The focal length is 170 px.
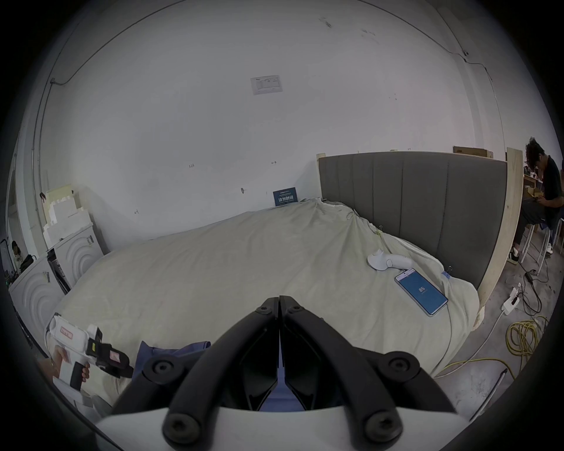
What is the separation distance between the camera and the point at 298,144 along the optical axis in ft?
3.78

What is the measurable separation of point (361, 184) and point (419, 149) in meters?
1.55

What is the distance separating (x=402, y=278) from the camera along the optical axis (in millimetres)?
345

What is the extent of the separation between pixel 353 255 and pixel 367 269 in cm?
7.3

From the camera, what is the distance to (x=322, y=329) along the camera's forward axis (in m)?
0.07

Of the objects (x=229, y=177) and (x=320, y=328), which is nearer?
(x=320, y=328)

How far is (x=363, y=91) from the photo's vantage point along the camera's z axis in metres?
1.05

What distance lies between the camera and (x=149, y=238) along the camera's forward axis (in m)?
1.16

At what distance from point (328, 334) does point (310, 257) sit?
47.6 cm

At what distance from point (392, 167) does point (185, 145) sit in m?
1.27

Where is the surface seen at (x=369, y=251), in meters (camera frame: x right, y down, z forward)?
(0.277, 0.080, 0.481)

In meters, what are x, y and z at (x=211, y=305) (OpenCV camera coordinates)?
(-0.196, 0.221, 0.404)

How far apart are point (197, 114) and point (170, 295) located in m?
1.18

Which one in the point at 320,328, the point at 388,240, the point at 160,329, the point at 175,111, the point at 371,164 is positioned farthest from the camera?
the point at 175,111

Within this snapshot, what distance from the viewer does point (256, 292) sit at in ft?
1.43

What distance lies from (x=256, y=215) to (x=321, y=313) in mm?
843

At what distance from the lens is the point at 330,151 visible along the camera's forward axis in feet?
3.96

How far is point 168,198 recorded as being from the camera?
1.10m

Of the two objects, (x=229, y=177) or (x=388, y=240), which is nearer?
(x=388, y=240)

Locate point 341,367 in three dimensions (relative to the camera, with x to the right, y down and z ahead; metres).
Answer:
(0.020, 0.049, 0.042)

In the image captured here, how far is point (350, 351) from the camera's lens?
1.93 inches

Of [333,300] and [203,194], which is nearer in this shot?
[333,300]

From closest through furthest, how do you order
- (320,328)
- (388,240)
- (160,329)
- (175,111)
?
(320,328) < (160,329) < (388,240) < (175,111)
